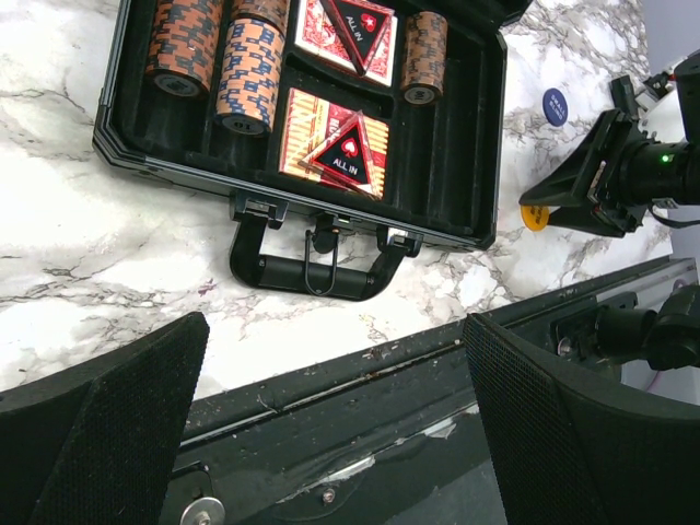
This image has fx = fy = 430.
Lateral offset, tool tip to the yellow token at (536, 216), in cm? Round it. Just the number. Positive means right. 22
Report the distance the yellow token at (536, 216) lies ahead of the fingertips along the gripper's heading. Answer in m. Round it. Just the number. 0.29
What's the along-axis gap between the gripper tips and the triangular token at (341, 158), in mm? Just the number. 193
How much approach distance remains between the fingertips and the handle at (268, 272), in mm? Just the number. 114
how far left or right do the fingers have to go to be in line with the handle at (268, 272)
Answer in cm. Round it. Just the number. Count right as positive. -5
